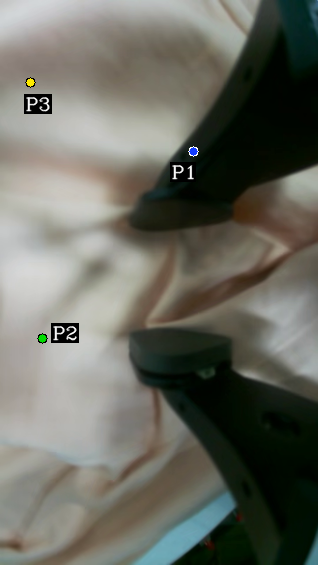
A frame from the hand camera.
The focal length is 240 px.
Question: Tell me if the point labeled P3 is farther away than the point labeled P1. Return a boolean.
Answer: true

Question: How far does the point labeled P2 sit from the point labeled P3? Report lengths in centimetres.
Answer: My estimate is 11.1cm.

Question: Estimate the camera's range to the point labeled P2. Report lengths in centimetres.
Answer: Roughly 11.3cm.

